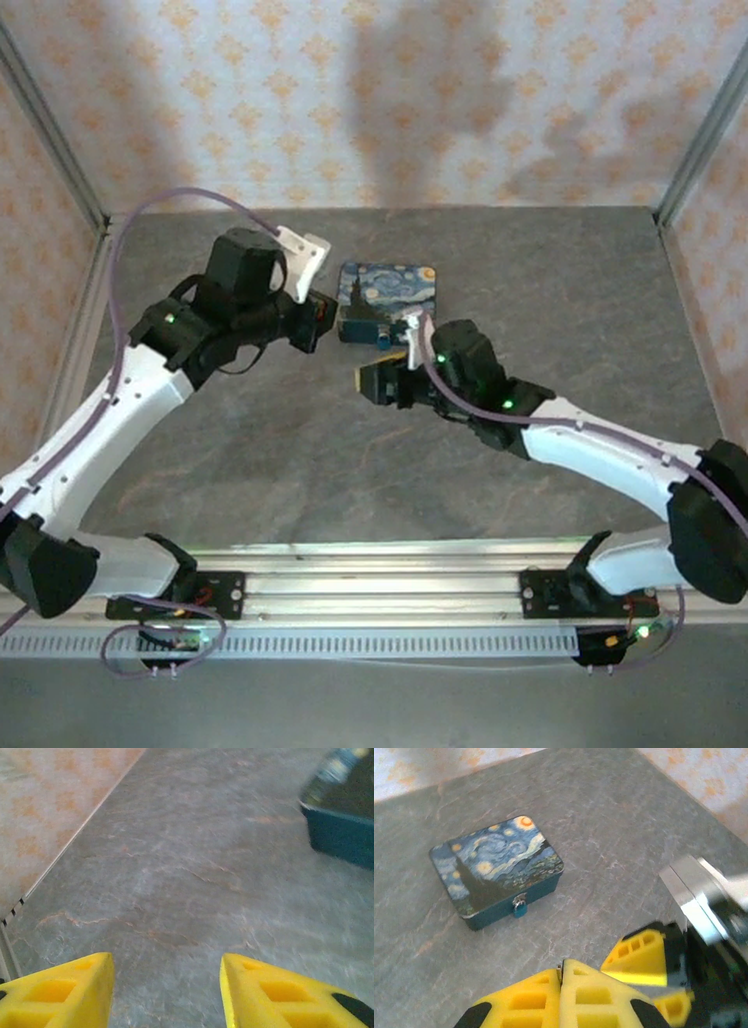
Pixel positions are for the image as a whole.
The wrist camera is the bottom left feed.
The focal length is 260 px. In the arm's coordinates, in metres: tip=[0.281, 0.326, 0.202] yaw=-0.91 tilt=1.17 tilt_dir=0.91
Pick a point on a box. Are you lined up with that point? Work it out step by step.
Box: at (341, 828)
Going straight down, the gripper lands at: (276, 1018)
Gap right in the picture ≈ 0.099 m
Gap up in the picture ≈ 0.129 m
Picture right, in the arm's axes = (cos(yaw), sin(yaw)) = (cos(-0.91), sin(-0.91)) = (0.614, -0.790)
Picture up, in the arm's axes = (-sin(yaw), cos(yaw)) = (0.790, 0.614)
Move = gap right × picture right + gap up × picture up = 0.099 × (0.614, -0.790) + 0.129 × (0.790, 0.614) = (0.163, 0.001) m
New position = tip + move = (0.281, 0.326) + (0.163, 0.001) = (0.444, 0.327) m
Distance to move = √(0.163² + 0.001²) = 0.163 m
Lined up (within 0.02 m)? 0.163 ≥ 0.02, so no
